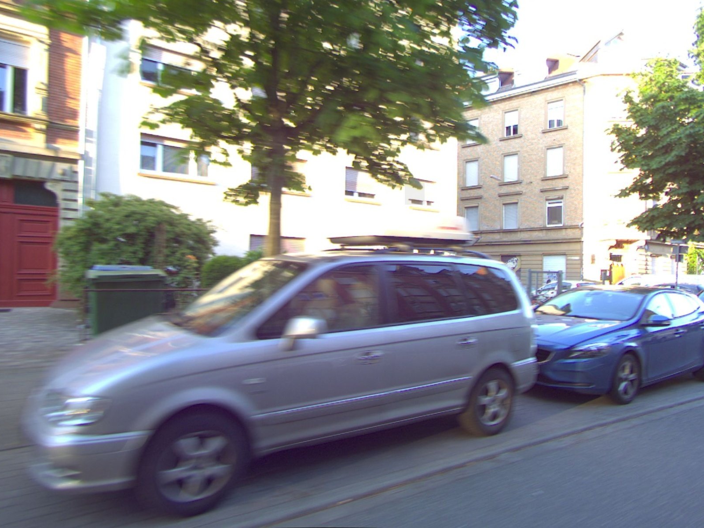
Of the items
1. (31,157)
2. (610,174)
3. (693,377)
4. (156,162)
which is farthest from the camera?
(610,174)

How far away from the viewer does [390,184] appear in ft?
22.5

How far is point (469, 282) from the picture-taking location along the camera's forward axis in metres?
4.92

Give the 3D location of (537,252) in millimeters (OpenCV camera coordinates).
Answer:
(13654, -814, 32617)

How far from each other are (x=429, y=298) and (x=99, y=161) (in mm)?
12432

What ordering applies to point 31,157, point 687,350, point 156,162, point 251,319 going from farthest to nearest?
point 156,162 > point 31,157 > point 687,350 > point 251,319

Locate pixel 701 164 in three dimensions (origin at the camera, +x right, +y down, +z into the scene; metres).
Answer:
(9.44, -2.58, 12.22)

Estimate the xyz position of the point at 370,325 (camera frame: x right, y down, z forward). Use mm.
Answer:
(146, 478, 3489)

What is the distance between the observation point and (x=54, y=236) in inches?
403

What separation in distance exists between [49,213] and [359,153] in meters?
11.9

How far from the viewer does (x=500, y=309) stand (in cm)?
443

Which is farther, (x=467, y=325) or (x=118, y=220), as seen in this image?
(x=118, y=220)

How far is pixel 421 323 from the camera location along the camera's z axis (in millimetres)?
3796

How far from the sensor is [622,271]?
30396 millimetres

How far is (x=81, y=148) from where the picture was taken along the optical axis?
41.0 ft

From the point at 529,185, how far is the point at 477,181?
159 inches

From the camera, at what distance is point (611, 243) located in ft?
99.7

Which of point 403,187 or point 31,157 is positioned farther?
point 31,157

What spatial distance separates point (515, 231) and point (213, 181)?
2547 cm

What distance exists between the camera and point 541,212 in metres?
32.5

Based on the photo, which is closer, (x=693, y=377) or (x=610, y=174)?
(x=693, y=377)

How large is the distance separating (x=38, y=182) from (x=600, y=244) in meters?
31.6

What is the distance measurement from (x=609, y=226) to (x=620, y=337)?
27521 mm
